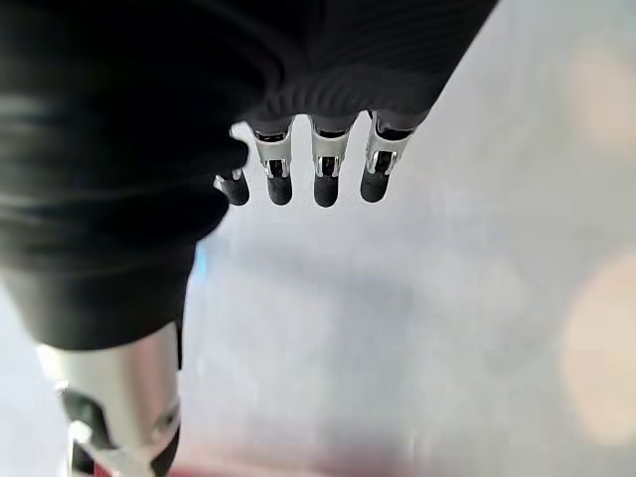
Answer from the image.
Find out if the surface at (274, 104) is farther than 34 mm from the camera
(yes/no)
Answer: yes
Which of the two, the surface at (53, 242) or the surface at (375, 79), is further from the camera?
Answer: the surface at (375, 79)
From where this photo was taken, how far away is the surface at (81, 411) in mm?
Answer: 60 mm
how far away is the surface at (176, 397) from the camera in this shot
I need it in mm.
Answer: 76 mm
